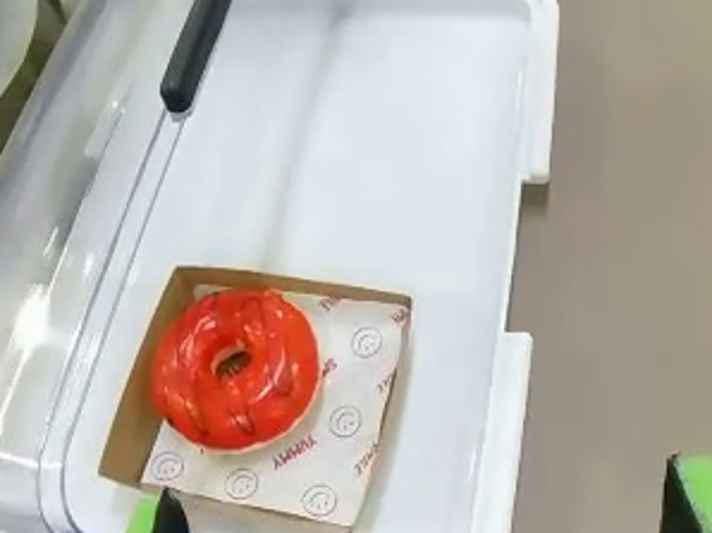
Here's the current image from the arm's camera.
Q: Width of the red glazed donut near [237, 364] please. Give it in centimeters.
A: I'd put it at 9.1 cm.
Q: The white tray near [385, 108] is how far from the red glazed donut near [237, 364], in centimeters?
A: Roughly 20.1 cm.
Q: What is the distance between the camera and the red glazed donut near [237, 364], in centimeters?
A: Depth: 46.7 cm.
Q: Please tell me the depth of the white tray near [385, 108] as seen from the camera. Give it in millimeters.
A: Its depth is about 565 mm.
